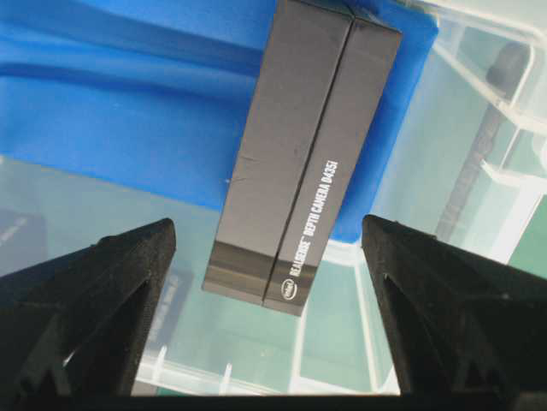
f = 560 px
Tell me the distance from the viewpoint to point (500, 294).

9.1 cm

Point (221, 217) or point (349, 257), which one's closer?

Point (221, 217)

distance camera point (297, 273)

26.9 cm

what depth is the box near (291, 154) at

24.4 cm

How far does the camera sit from point (515, 80)?

19.4 cm

